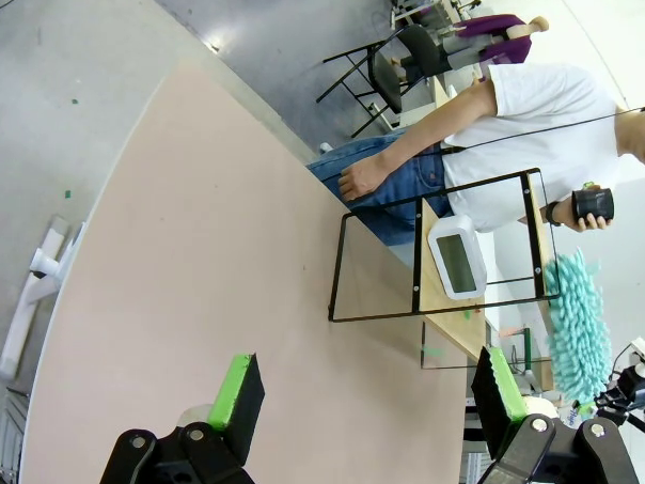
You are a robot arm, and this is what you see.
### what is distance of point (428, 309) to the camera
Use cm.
Approximately 56.0 centimetres.

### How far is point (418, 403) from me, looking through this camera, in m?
0.856 metres or so.

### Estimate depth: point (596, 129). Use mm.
695 millimetres from the camera.

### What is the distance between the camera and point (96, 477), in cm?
Its depth is about 27.5 centimetres.

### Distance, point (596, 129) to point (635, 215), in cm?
My estimate is 222.5 centimetres.

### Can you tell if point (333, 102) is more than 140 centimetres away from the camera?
yep

